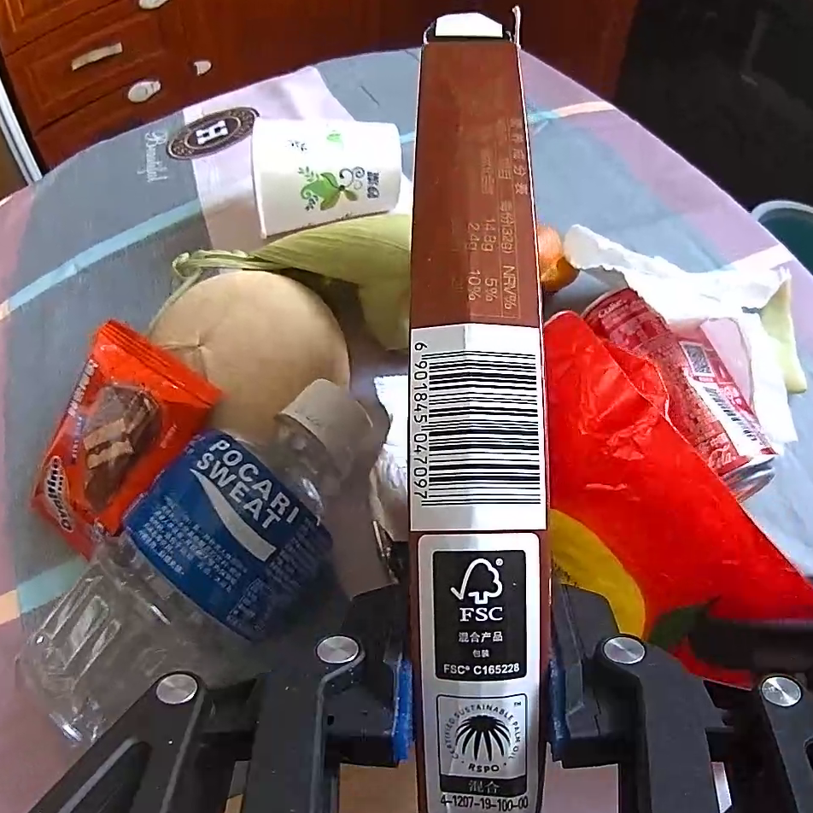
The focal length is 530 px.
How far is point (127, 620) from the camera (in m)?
0.124
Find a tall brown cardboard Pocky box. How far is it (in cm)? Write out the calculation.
Pixel: (478, 435)
Edges: (411, 421), (544, 419)
Size in the image = √((544 - 411)² + (421 - 419)²) = 133 px
Physical size ≈ 2.1 cm
Depth = focal length · physical size / size in the image = 530 · 2.1 / 133 = 8.4 cm
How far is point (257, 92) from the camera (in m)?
0.386
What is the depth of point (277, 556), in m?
0.147
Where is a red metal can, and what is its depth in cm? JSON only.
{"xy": [705, 408], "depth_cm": 18.0}
